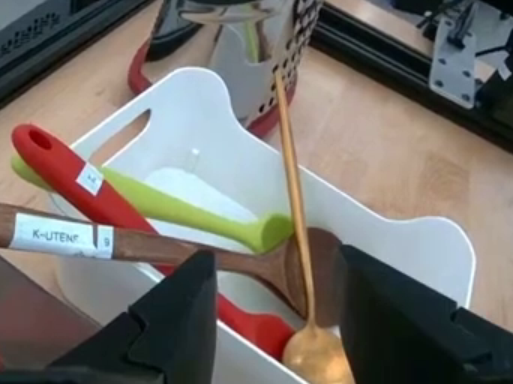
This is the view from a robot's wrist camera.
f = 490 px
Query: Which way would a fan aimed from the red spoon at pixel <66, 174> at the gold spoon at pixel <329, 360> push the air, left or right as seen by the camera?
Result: Right.
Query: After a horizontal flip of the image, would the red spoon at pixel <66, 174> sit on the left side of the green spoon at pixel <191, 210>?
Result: No.
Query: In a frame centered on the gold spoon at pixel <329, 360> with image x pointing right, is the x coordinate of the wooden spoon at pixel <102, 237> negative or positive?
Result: Negative.
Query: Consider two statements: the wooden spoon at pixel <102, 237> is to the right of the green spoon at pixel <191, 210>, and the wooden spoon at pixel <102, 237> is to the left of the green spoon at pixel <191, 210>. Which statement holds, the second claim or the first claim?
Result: The second claim.
